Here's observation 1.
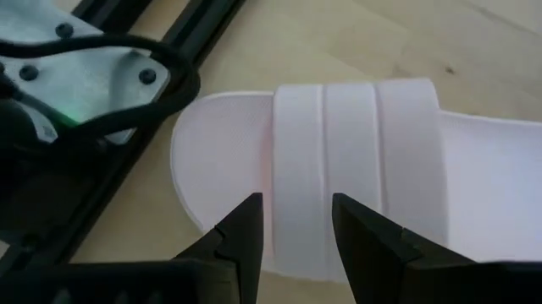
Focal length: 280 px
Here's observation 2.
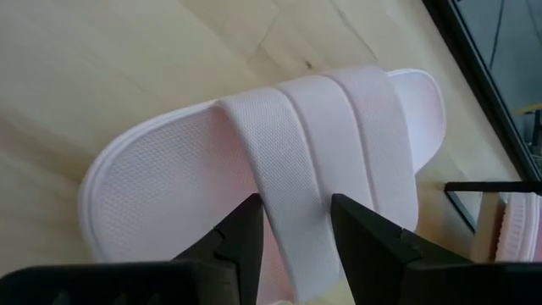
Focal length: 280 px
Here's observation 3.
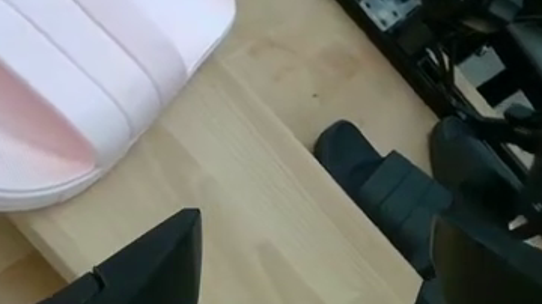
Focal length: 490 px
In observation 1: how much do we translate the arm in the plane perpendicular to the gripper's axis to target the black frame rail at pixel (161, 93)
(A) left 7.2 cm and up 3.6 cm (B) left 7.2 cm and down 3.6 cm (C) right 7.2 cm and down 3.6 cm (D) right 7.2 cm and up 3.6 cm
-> (A) left 7.2 cm and up 3.6 cm
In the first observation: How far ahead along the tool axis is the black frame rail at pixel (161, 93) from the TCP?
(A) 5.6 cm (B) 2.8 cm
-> (A) 5.6 cm
